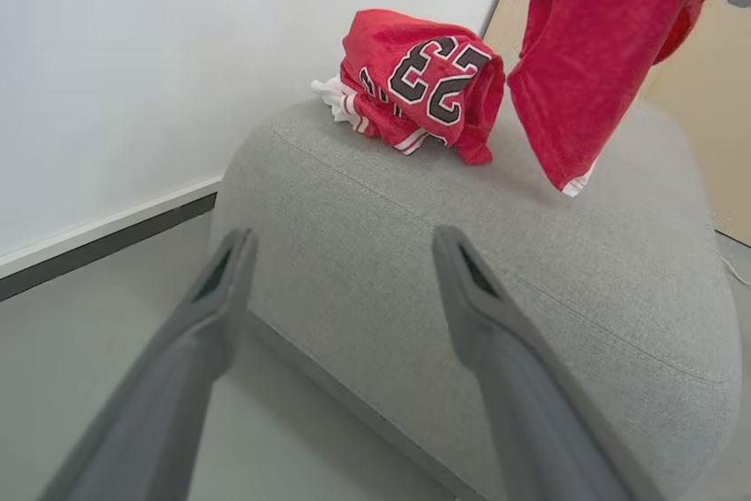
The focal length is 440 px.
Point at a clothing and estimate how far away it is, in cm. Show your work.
Location: (415, 89)
Edge pixels: (341, 69), (499, 105)
Size in pixels = √((499 - 341)² + (105 - 69)²) = 162 px
True size ≈ 16.8 cm
Distance from the camera = focal length × true size / size in pixels = 440 × 16.8 / 162 = 45.6 cm
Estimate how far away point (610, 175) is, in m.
0.497
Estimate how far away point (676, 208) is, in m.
0.477
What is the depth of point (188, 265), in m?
0.717
